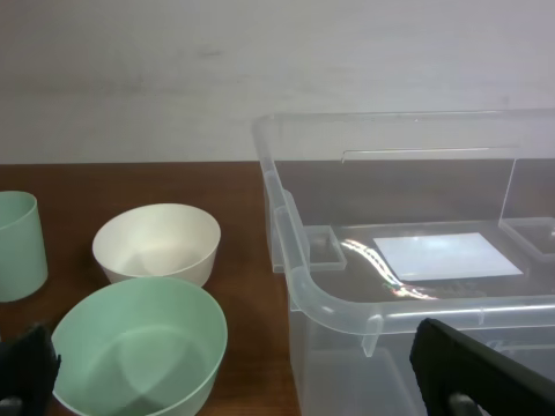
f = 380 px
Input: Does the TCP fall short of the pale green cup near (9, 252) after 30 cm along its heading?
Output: No
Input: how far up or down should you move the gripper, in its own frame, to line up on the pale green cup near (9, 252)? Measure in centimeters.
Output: down 10.1
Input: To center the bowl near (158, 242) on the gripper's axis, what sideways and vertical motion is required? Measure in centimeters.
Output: left 8.6 / down 13.8
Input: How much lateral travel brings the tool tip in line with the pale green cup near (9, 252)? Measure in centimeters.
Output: left 19.5
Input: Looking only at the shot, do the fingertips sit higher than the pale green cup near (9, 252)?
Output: No
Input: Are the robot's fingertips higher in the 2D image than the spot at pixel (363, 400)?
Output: Yes
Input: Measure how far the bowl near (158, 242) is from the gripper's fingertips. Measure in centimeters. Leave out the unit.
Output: 32.0
